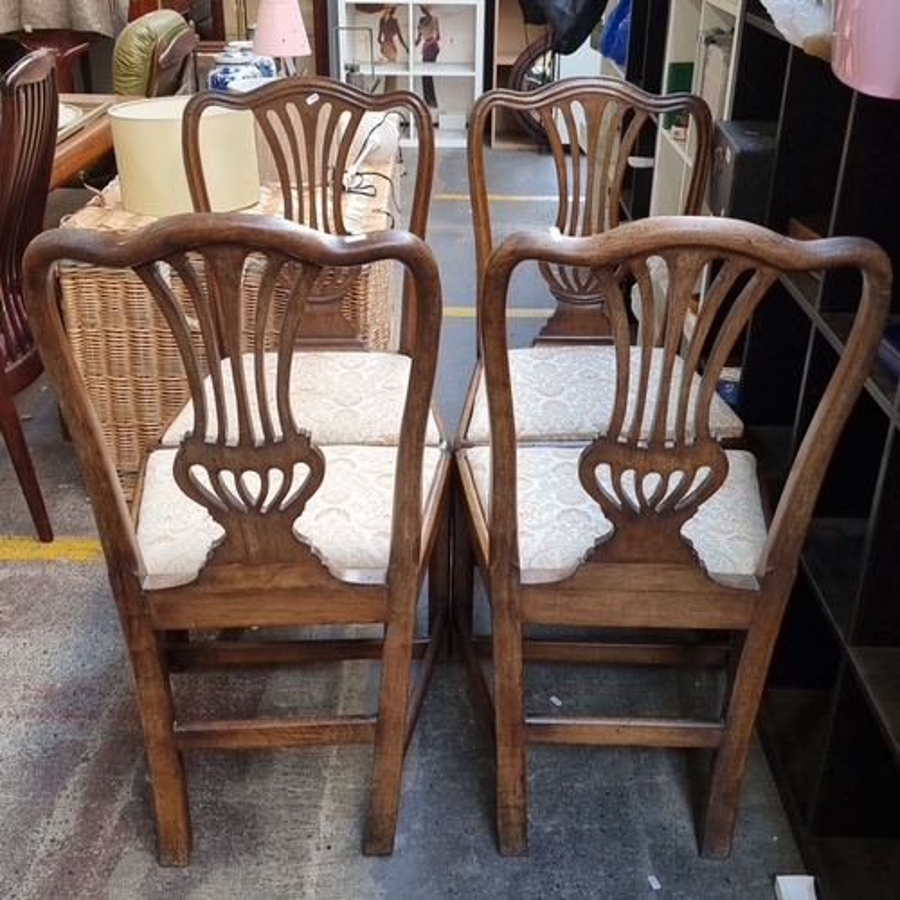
For a 0.2 metres opening, is the wooden dining chair seen at (258, 499) narrow enough?
no
For a 0.8 metres opening, is the oak chair frame seen at (648, 515) narrow enough?
yes
For a 0.3 metres opening, is the pierced carved backrest seen at (240, 375) narrow enough?
no
Quick one: depth of the pierced carved backrest seen at (240, 375)? Give it in meters. Reply in plain English.
The camera is separated from the pierced carved backrest seen at (240, 375) by 1.94 metres.
Looking at this photo, what's the depth of the wooden dining chair seen at (258, 499)? Give it in meters. Reply in plain English.
Along the camera's viewing axis, the wooden dining chair seen at (258, 499) is 2.04 metres out.
Guess the length of the wooden dining chair seen at (258, 499). Give it in meters. Reply in plain English.
Measured end to end, the wooden dining chair seen at (258, 499) is approximately 0.89 metres.
